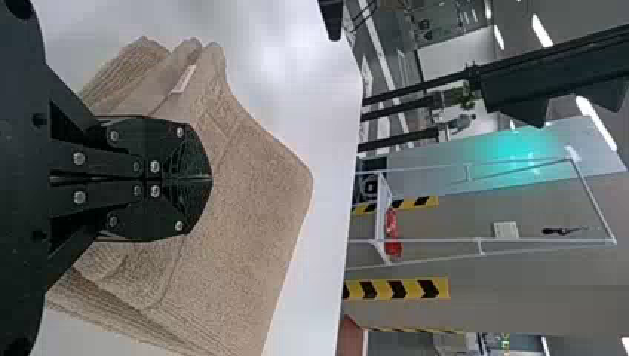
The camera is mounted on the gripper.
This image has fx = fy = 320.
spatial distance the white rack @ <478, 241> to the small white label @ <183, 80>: 1753 millimetres
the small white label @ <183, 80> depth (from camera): 217 millimetres
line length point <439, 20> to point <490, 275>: 5713 millimetres
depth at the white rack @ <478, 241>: 1658 millimetres
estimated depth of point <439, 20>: 6098 millimetres
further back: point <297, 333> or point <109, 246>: point <297, 333>
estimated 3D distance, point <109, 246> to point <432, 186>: 2409 millimetres
